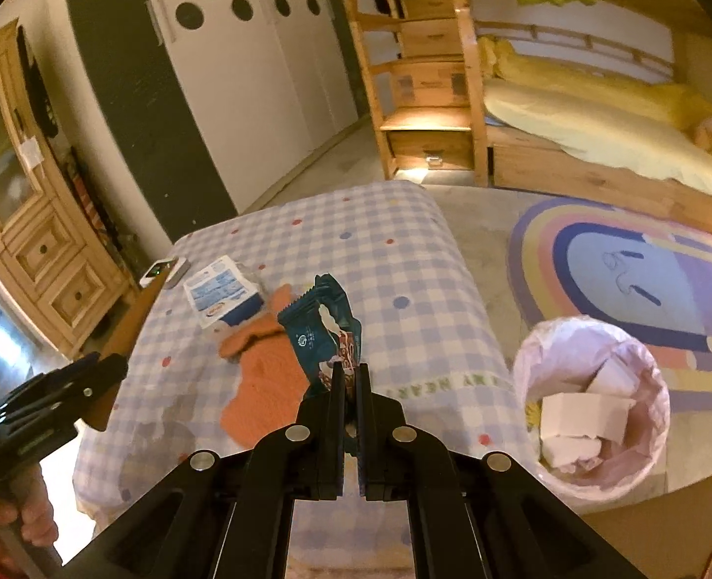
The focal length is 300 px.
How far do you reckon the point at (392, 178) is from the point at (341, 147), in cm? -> 76.5 centimetres
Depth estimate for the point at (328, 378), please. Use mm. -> 131 millimetres
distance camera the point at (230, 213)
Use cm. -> 134.2 centimetres
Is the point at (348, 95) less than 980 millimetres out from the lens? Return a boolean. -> false
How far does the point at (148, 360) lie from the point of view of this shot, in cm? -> 29.5 centimetres
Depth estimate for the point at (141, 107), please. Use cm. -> 78.1 centimetres
